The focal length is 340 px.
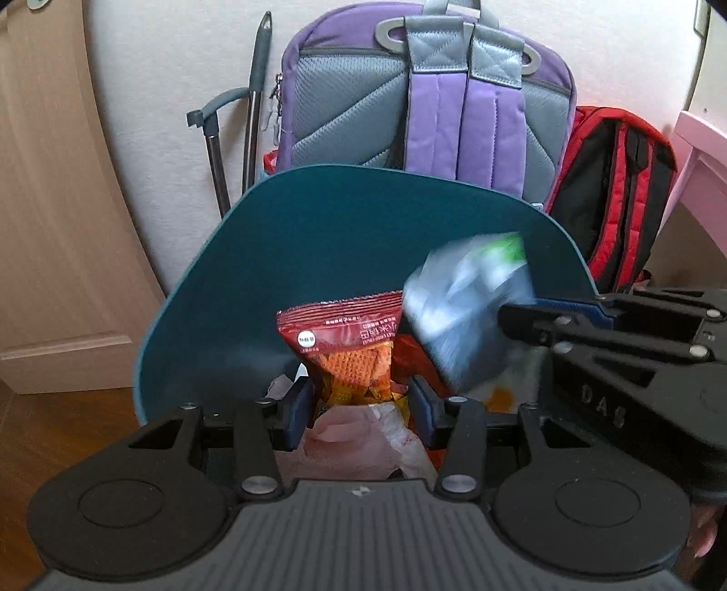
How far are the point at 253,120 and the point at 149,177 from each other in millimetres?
243

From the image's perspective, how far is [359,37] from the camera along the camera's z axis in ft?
0.717

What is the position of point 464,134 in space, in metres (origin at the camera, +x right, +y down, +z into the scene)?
(0.092, -0.145, 0.263)

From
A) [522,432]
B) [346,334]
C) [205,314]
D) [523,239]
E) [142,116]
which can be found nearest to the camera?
[522,432]

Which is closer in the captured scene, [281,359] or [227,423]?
[227,423]

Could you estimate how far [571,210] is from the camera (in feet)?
1.373

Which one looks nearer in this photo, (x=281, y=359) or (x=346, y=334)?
(x=346, y=334)

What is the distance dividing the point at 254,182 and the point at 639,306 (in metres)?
0.475

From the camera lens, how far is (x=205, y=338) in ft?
0.578

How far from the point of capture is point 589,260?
436 mm

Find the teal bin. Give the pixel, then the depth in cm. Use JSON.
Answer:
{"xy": [255, 291], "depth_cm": 23.5}

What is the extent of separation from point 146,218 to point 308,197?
0.487 metres

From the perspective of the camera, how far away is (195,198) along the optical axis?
529 mm

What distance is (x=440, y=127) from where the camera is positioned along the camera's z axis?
0.258 meters

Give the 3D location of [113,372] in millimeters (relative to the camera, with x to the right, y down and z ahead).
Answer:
(-646, 187, 707)

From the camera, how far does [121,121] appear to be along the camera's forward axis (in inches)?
15.55

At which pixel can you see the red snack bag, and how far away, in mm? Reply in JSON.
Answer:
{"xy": [350, 346], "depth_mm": 135}

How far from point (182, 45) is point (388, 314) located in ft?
1.586

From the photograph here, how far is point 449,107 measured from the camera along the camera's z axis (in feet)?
0.810
